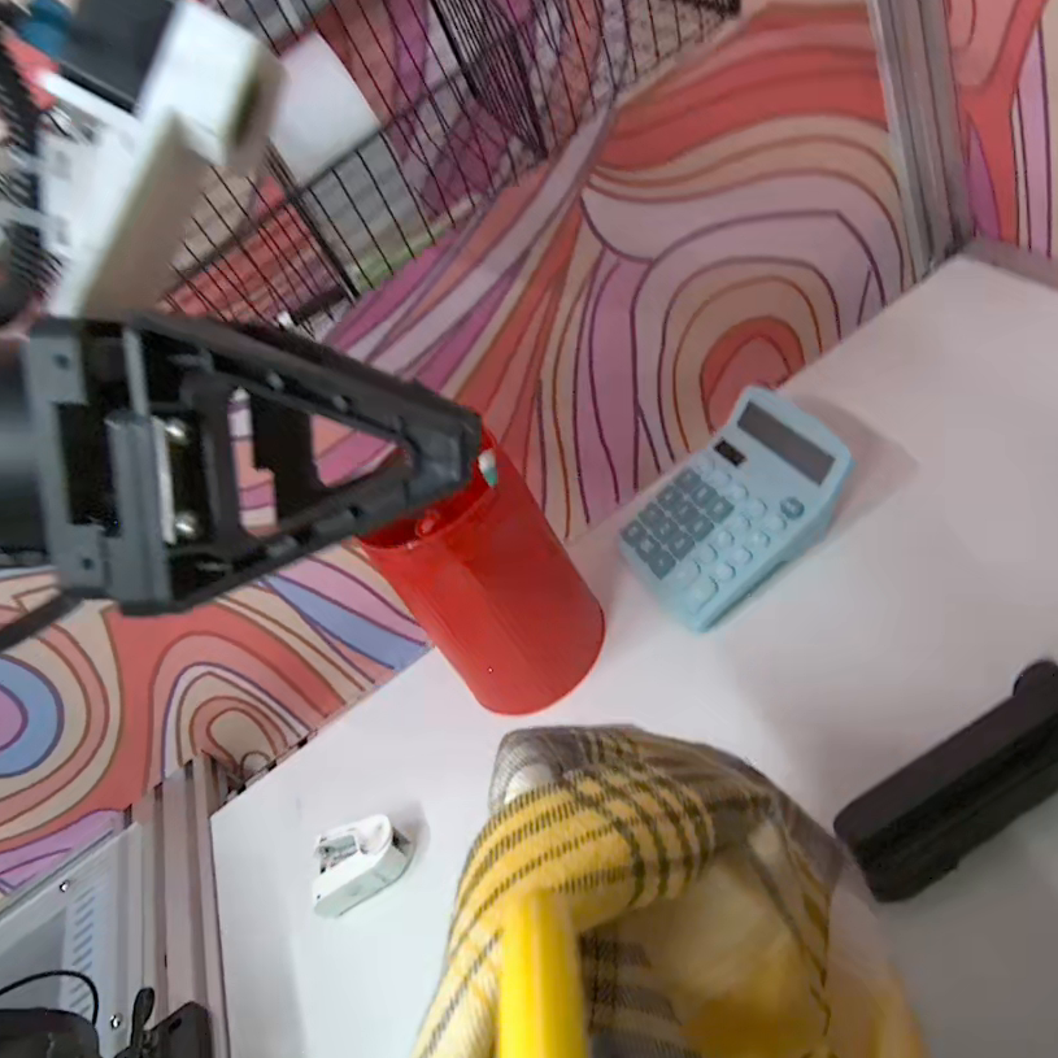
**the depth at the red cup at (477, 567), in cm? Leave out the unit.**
50.1

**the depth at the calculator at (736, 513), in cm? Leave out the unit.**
58.1

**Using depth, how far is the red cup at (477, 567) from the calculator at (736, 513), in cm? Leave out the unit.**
18.6

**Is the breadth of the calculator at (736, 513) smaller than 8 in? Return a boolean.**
true

